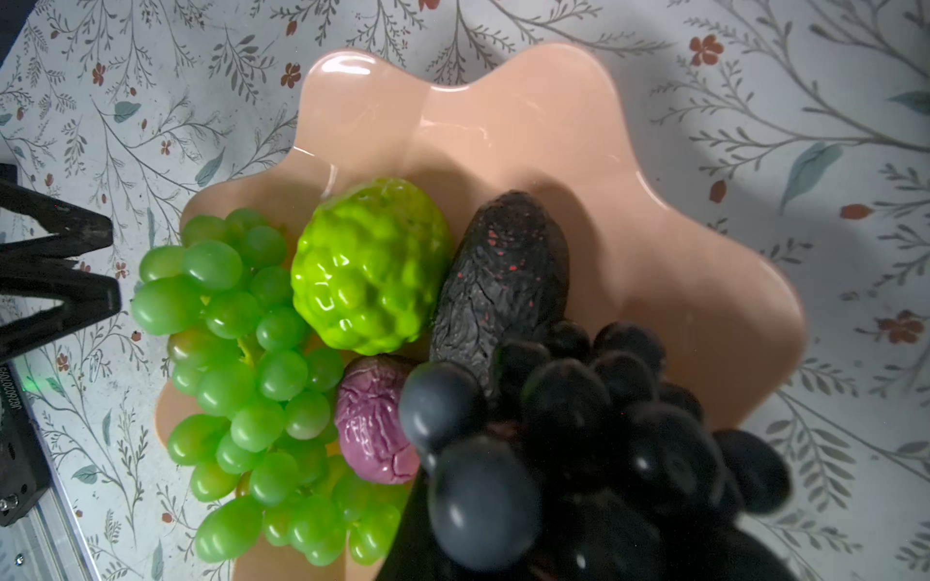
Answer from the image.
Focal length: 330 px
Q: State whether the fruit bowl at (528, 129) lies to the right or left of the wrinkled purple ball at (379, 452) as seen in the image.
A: right
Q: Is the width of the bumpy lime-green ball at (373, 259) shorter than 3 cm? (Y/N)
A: N
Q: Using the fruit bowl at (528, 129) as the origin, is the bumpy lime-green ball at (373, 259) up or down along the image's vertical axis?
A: down
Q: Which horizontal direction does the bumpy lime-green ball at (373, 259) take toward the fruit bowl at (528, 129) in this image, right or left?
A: right
